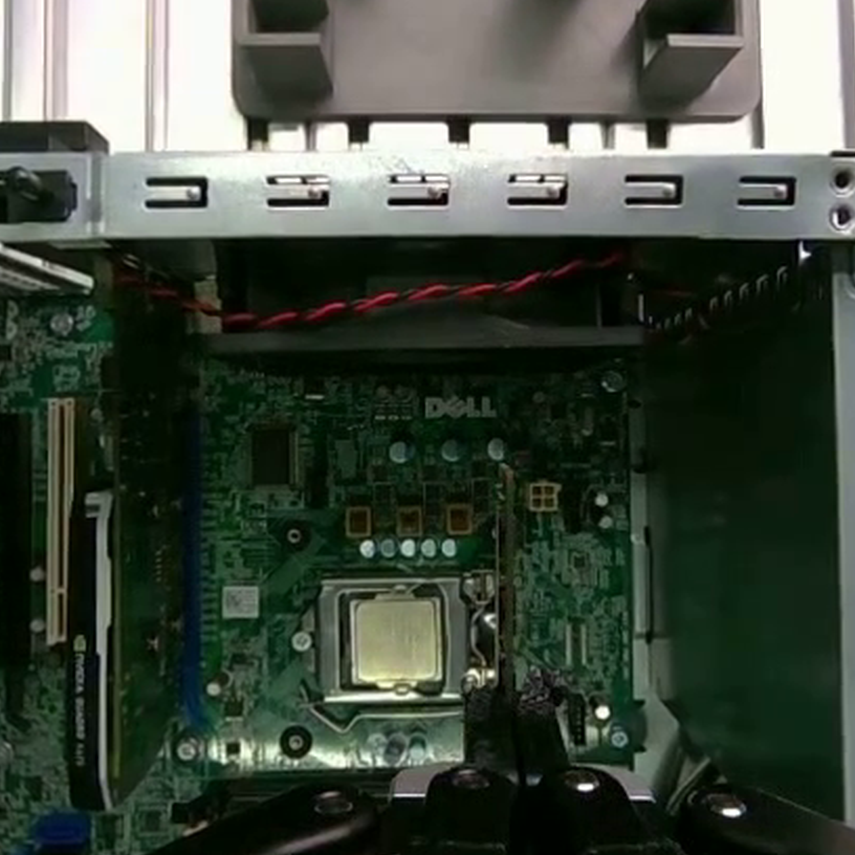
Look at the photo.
Grasp planning: width of the CPU socket, in inches?
2.1 inches
distance the CPU socket seen at (x=390, y=633) and the white logo seen at (x=439, y=405)
(Unit: inches)
3.3 inches
